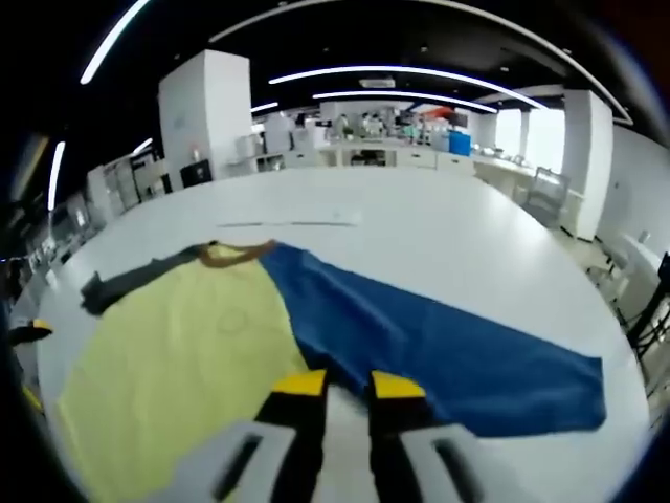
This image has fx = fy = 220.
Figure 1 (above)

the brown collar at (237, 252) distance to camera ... 29.8 centimetres.
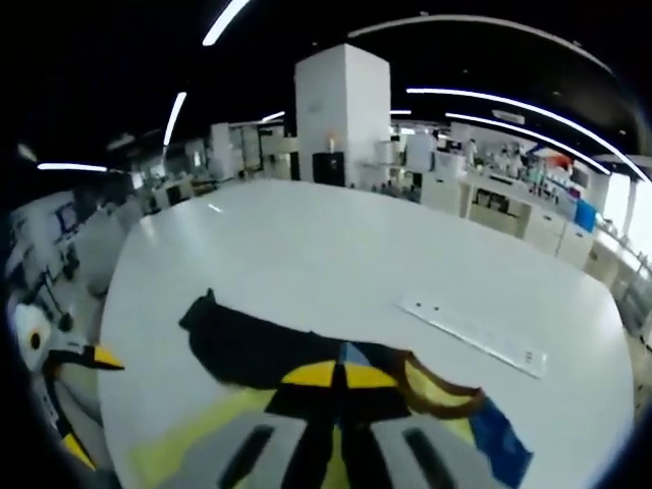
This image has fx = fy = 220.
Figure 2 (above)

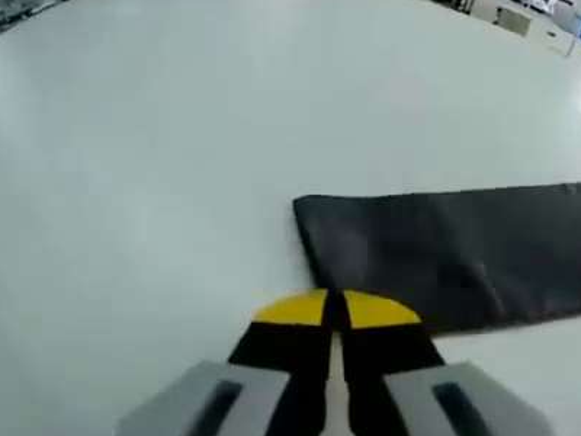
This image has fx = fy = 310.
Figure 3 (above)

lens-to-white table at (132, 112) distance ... 26.0 centimetres.
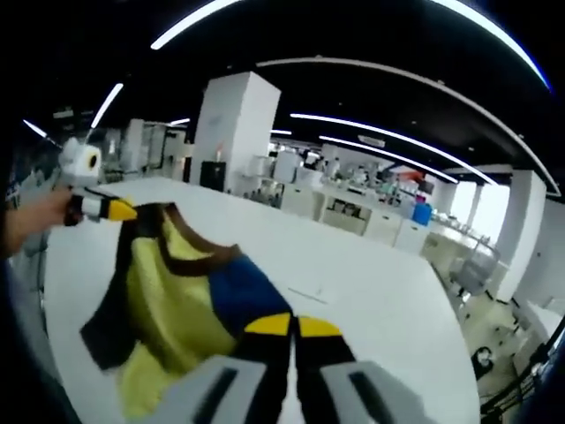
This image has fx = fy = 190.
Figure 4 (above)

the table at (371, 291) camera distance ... 49.1 centimetres.
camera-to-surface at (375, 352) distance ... 28.8 centimetres.
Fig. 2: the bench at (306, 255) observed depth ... 51.1 centimetres.
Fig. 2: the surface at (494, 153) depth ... 355.8 centimetres.
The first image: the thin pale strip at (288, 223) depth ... 38.1 centimetres.
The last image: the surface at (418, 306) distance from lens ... 43.5 centimetres.
